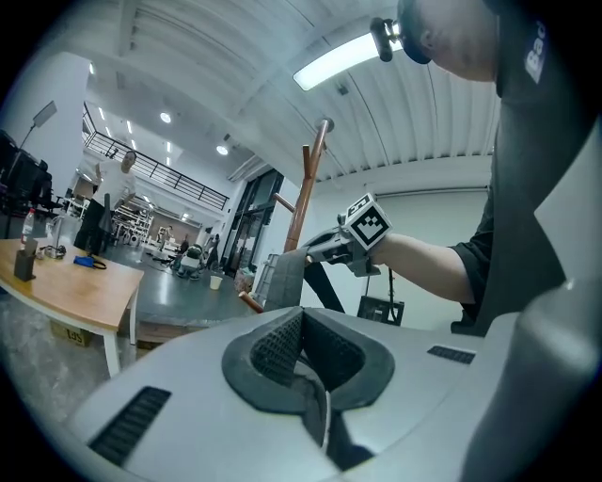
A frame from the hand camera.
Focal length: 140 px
Q1. How far away does the point at <252, 251> sit from the point where this was shot? Give it in m. Round it. Format: JSON
A1. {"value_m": 3.7}

Q2. Would the point at <362, 149> be more than 1 metre from the camera in this shot? Format: JSON
A2. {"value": true}

Q3. What's the length of the vector from the point at <362, 149> to the point at <221, 197>? Give it in m. Round it. Format: JSON
A3. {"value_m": 5.3}

Q4. I need the depth offset of the point at <221, 197> relative to the point at <400, 167>, please. Give it in m. Round it. Format: JSON
A4. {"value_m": 3.4}

Q5. What depth would a depth sensor at the camera report for the point at <286, 213>? Give it in m. Round it. Format: JSON
A5. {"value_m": 3.0}

Q6. How much distance separates the camera from the point at <292, 139>? Give it in m. Round it. Format: JSON
A6. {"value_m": 1.8}

